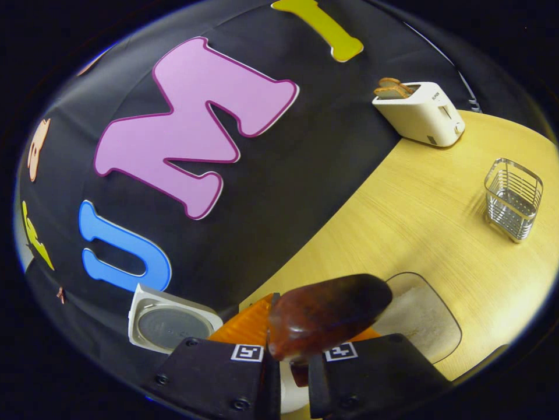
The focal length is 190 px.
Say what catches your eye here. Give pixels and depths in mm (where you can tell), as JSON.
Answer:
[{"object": "white toaster", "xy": [424, 113], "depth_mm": 248}, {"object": "cooker lid", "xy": [172, 321], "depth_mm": 297}, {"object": "wooden table", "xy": [424, 221], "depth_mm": 290}, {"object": "wire chopstick holder", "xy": [514, 198]}, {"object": "clear tray", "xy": [427, 318]}]

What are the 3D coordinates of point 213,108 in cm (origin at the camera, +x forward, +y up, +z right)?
(26.6, 19.8, -11.5)

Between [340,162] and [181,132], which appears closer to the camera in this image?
[181,132]

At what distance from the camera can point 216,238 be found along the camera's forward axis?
1.388 ft

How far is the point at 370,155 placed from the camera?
44.7 cm

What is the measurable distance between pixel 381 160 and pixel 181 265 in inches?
25.37

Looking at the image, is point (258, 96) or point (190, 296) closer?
point (258, 96)

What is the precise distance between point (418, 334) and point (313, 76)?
55.6 centimetres

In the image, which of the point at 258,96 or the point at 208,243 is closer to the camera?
the point at 258,96

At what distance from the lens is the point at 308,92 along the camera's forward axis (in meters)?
0.31

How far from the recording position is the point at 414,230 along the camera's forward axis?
0.997ft

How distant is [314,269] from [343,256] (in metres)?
0.10

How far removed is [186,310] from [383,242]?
0.46 meters

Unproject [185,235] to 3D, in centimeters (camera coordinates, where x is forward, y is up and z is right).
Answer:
(38.6, -6.4, -21.4)

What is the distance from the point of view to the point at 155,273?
0.39 metres

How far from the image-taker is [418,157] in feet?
1.22

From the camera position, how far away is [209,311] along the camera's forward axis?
0.33 metres

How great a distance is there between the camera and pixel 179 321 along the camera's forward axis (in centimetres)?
30.4
